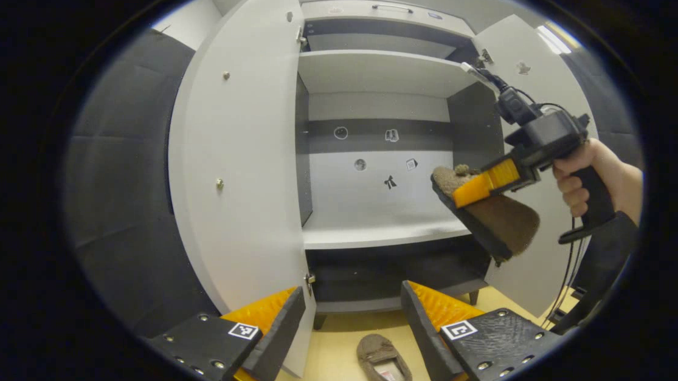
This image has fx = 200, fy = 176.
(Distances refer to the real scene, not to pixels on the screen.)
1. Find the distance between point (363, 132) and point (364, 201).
0.256 m
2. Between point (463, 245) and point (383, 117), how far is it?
0.546 m
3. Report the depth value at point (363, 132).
0.592 m
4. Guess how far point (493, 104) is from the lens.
0.341 m
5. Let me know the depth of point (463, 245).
0.517 m
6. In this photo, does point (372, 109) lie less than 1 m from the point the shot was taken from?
yes
